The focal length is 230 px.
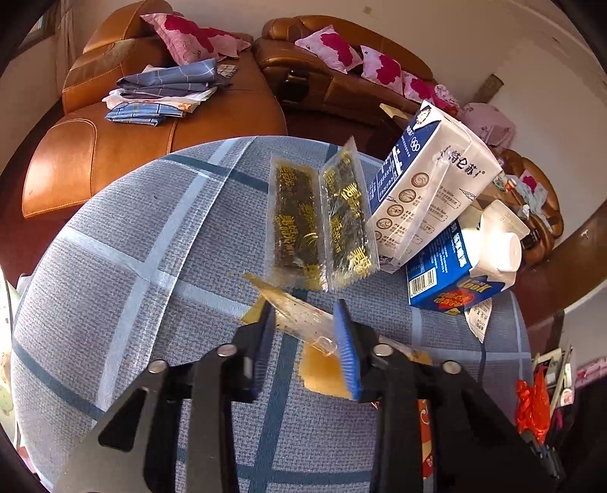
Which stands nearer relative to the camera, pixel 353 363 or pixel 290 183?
pixel 353 363

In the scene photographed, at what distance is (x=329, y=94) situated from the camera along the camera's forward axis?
138.0cm

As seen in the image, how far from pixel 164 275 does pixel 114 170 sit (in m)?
0.58

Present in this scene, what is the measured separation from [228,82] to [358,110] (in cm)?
118.0

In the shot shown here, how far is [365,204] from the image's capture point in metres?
0.15

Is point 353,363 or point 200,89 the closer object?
point 353,363

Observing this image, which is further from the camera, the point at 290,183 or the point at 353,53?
the point at 353,53

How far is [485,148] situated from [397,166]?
0.06 m

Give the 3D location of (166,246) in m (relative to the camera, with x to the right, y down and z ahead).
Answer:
(-0.093, -0.002, 0.140)

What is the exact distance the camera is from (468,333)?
0.606 feet

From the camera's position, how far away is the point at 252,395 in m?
0.06

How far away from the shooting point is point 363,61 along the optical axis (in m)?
1.53

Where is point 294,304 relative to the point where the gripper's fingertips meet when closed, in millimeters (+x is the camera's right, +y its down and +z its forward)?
(-5, -2, 4)

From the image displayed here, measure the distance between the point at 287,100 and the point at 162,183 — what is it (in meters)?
1.54

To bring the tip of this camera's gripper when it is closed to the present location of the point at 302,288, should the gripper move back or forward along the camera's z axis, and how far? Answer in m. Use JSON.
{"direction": "forward", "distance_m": 0.031}

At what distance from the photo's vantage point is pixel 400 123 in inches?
38.78

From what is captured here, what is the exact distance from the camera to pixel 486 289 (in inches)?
6.05

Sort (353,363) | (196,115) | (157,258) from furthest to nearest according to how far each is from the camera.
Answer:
1. (196,115)
2. (157,258)
3. (353,363)

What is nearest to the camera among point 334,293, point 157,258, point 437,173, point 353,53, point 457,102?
point 437,173

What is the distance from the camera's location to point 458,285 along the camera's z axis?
15.0 centimetres

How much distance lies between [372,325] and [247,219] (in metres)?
0.12

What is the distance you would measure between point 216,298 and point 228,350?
2.80 inches

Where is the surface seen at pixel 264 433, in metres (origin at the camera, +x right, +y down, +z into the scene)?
(-0.023, 0.108, 0.105)

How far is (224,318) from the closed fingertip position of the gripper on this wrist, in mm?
49

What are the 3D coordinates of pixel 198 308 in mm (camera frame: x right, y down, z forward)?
(-65, 37, 131)

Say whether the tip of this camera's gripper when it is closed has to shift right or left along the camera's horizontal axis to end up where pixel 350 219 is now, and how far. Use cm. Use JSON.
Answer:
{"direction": "right", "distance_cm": 3.3}

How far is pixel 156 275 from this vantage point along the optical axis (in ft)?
0.42
